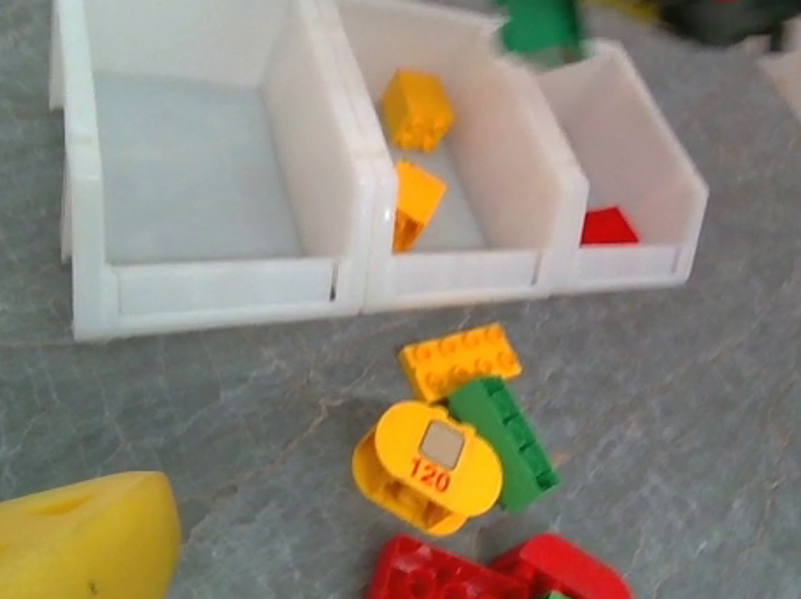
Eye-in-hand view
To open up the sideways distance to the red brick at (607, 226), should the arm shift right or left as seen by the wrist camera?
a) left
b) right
a
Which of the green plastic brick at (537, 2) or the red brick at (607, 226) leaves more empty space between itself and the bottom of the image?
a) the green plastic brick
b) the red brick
a
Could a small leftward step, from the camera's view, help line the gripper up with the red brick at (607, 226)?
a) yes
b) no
b
